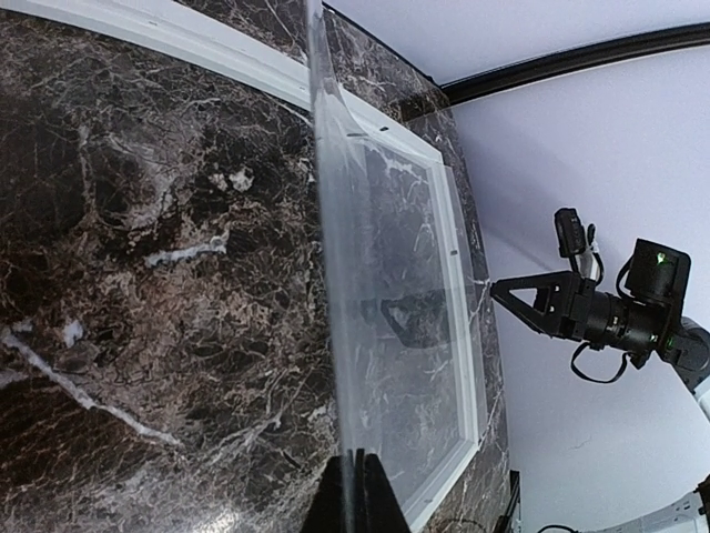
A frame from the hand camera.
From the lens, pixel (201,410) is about 14 centimeters away.
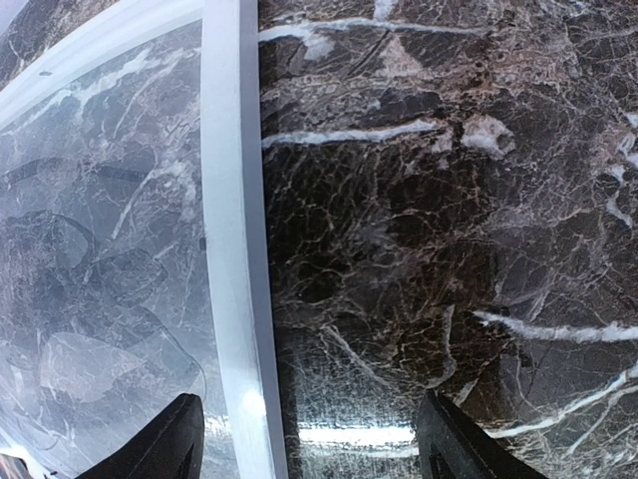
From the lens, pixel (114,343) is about 15 centimeters away.
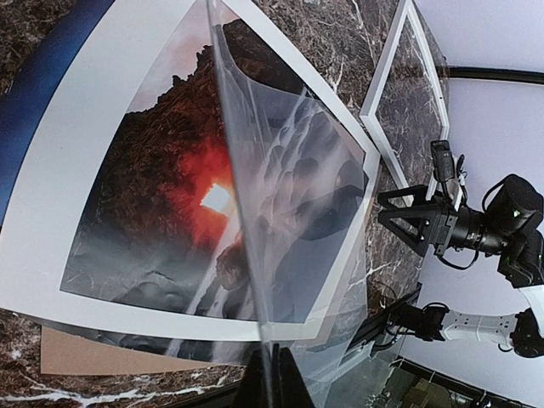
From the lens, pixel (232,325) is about 28 centimeters away.
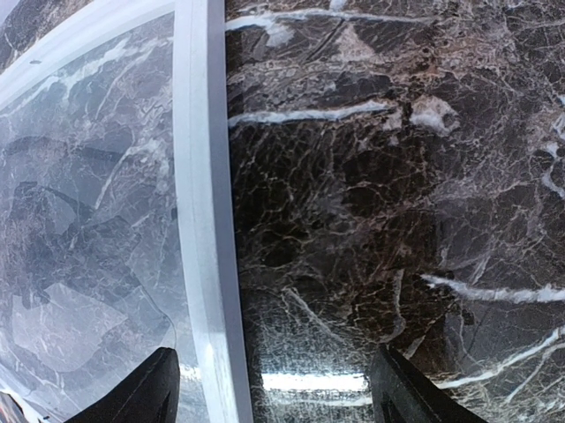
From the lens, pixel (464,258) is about 9 centimeters away.
